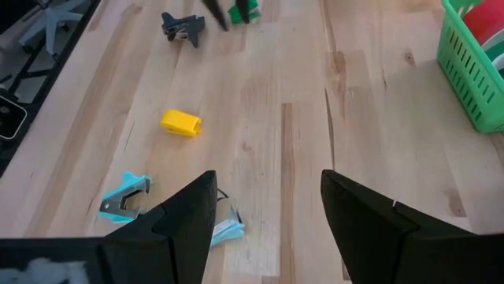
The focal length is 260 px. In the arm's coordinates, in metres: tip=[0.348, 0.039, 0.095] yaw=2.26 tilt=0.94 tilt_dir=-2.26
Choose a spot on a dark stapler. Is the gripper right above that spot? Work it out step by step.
Dark stapler: at (183, 28)
Where the gripper would land: (298, 234)
Offset right in the image ≈ -0.121 m
Offset up in the image ≈ 0.256 m
Image right, in the arm's axes = (cos(yaw), sin(yaw)) = (cos(2.26), sin(2.26)) = (-0.636, 0.772)
Image up, in the arm's axes = (-sin(yaw), cos(yaw)) = (-0.772, -0.636)
Move = offset right * image right + offset up * image up = -0.121 * (-0.636, 0.772) + 0.256 * (-0.772, -0.636) = (-0.121, -0.256) m
Goal = tip + move = (0.348, 0.039) + (-0.121, -0.256) = (0.227, -0.217) m
Distance to move = sqrt((-0.121)^2 + (-0.256)^2) = 0.283 m
Lined up (within 0.02 m)? 0.283 >= 0.02, so no
